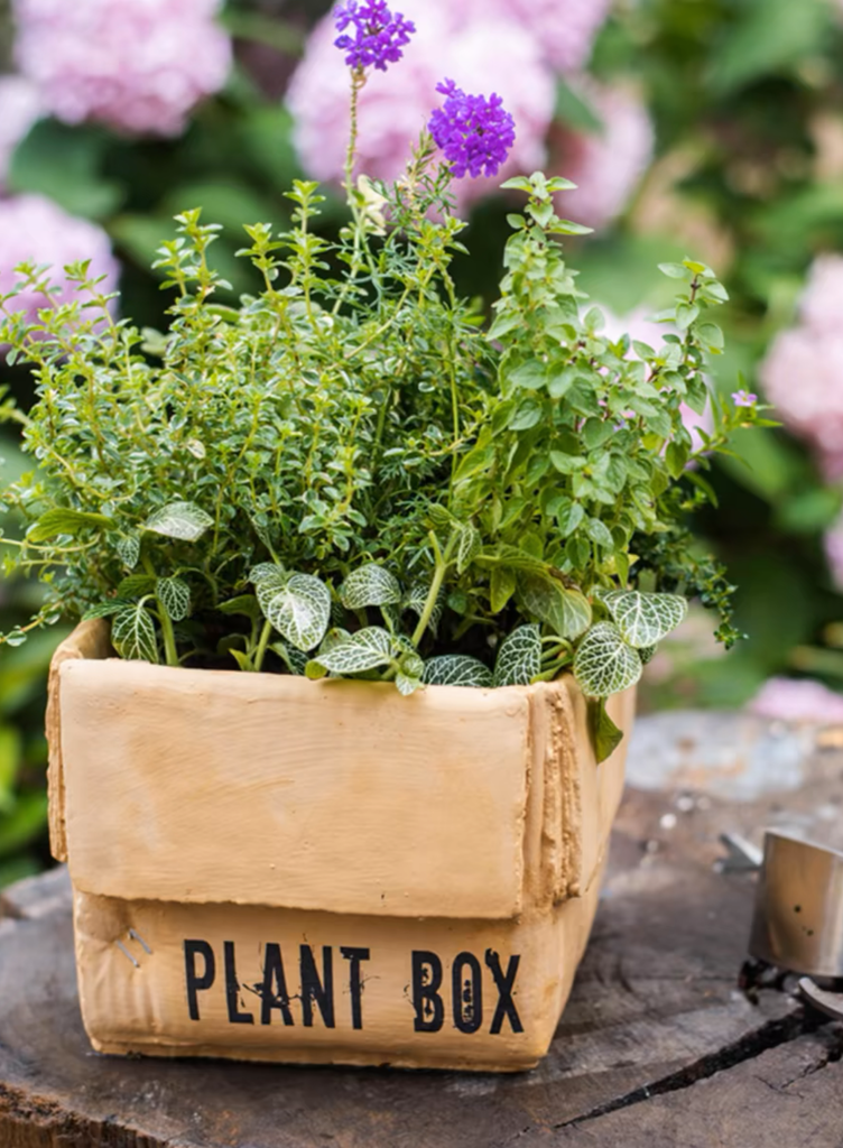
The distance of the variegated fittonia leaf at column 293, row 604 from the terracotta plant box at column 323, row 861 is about 3 inches.
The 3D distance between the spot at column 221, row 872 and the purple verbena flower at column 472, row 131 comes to 9 inches.
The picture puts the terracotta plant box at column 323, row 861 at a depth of 24 inches.
